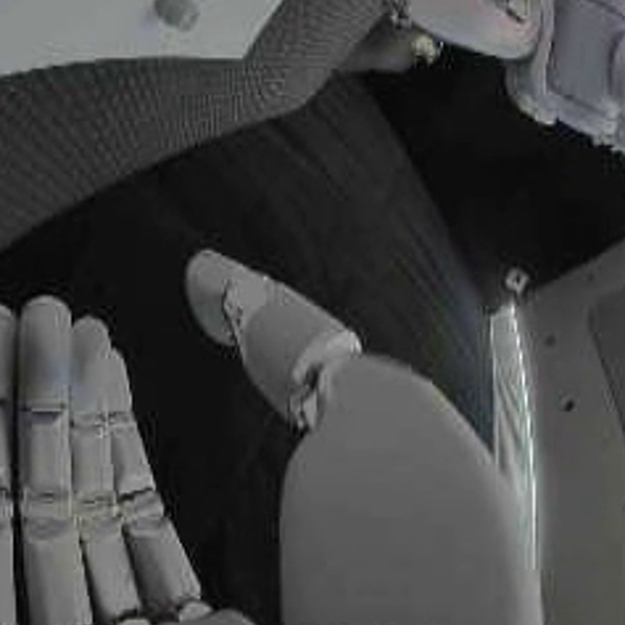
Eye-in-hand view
[INFO] the spot at pixel (212, 9) z distance from camera: 0.232 metres
[INFO] the spot at pixel (35, 188) distance to camera: 0.199 metres
[INFO] the spot at pixel (125, 67) depth estimate: 0.202 metres
[INFO] the spot at pixel (222, 46) camera distance: 0.293 metres
[INFO] distance the spot at pixel (125, 67) to the spot at pixel (104, 178): 0.113 metres
[INFO] distant one of the spot at pixel (17, 135), the spot at pixel (104, 178): the spot at pixel (104, 178)
[INFO] the spot at pixel (25, 119) depth estimate: 0.149 metres
